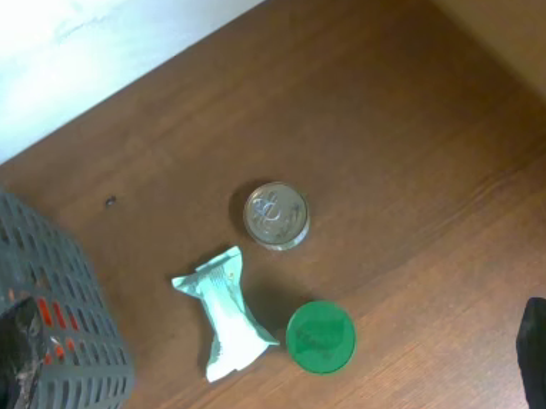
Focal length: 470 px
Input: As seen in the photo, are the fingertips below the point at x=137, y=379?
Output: No
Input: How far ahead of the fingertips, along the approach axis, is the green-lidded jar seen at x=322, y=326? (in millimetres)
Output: About 257 millimetres
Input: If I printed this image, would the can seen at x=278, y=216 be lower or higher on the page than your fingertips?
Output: Higher
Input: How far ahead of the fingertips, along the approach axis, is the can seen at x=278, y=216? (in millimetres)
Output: About 385 millimetres
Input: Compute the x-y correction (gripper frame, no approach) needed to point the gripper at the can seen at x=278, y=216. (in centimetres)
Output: 1.0 centimetres left, 22.0 centimetres down
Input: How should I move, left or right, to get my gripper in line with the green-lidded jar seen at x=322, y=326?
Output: Right
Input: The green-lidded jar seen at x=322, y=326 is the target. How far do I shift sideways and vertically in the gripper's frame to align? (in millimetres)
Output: 34 millimetres right, 260 millimetres down
